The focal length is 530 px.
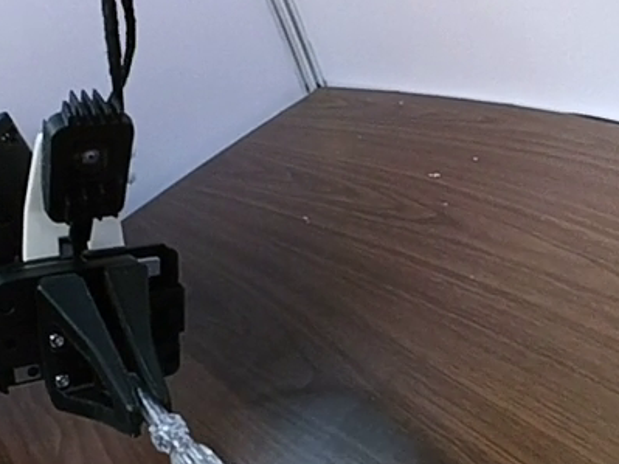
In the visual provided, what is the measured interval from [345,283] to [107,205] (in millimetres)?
256

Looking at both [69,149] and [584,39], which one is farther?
[584,39]

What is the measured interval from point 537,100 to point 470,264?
0.322 m

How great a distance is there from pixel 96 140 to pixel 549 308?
1.010 ft

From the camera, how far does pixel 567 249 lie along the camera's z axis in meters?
0.386

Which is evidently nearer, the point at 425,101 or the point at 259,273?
the point at 259,273

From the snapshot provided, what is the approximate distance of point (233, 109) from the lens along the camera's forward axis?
32.98 inches

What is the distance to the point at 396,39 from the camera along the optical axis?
2.420ft

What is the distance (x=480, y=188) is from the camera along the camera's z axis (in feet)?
1.598

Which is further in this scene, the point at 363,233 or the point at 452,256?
the point at 363,233

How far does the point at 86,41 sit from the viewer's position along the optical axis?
65.5cm

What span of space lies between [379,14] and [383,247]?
16.92 inches

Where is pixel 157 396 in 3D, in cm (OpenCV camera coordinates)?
(-5.4, 5.8, 17.5)

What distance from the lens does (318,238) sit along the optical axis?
50.4 cm

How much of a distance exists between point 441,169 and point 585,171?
0.489 ft

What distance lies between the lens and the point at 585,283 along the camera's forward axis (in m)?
0.352

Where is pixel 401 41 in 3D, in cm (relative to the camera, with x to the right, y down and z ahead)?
(13.7, -27.9, 73.3)

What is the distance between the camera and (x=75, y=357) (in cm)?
20.7

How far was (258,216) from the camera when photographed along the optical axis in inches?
22.62

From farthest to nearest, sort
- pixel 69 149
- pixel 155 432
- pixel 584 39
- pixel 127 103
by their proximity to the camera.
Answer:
pixel 127 103 > pixel 584 39 > pixel 69 149 > pixel 155 432

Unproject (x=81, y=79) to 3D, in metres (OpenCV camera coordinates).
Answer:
(-0.310, -0.218, 0.665)

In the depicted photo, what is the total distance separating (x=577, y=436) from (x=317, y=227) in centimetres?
32.2

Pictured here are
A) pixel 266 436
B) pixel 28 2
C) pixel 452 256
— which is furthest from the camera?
pixel 28 2
